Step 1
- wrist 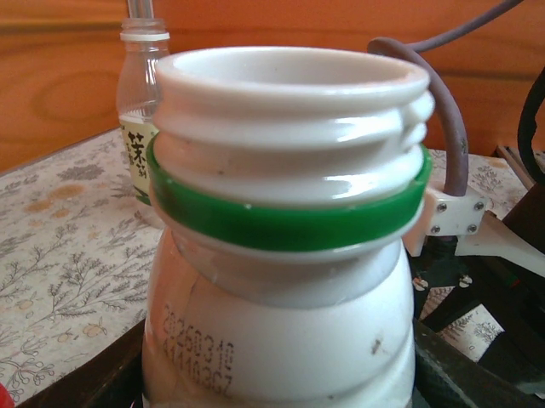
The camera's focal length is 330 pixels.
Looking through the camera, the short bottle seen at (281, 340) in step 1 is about six centimetres away.
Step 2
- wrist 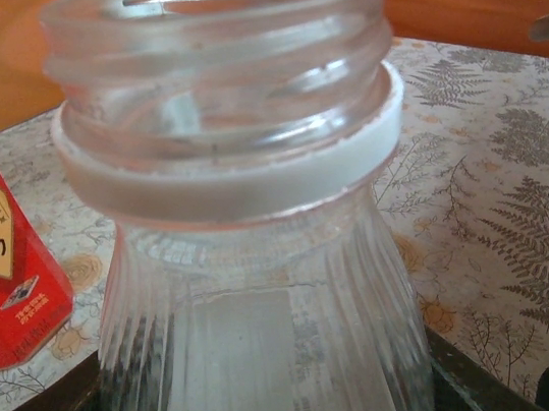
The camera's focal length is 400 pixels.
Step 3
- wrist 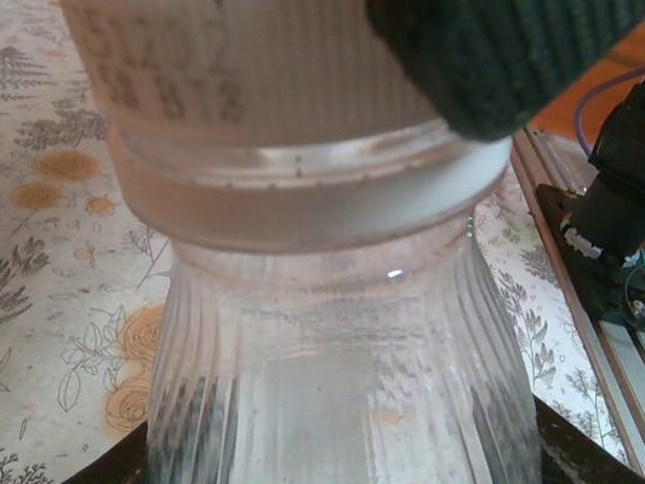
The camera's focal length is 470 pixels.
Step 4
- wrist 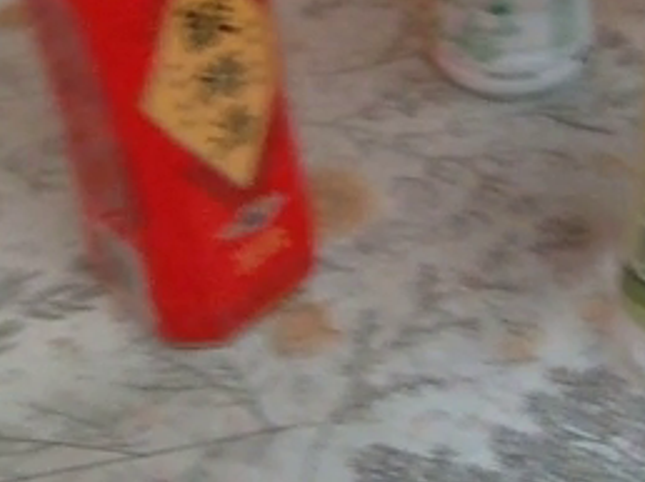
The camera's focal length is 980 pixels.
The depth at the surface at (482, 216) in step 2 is thirty-one centimetres.
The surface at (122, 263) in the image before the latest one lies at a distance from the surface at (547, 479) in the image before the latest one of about twenty-six centimetres.
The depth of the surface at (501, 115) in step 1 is fifty-eight centimetres.
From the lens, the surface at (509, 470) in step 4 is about twenty-seven centimetres away.
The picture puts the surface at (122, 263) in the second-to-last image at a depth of twenty-eight centimetres.
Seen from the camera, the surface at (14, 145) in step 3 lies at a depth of thirty-five centimetres.
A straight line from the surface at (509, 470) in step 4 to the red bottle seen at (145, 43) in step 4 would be fifteen centimetres long.
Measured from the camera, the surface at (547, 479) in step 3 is six centimetres away.
